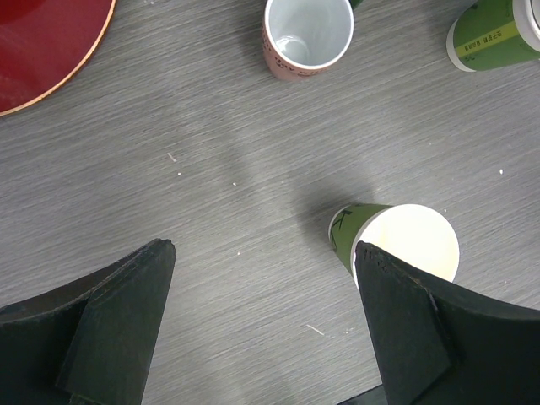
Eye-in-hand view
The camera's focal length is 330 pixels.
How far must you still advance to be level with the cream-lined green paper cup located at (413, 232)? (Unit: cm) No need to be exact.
6 centimeters or so.
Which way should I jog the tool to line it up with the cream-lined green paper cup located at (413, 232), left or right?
I'm going with right.
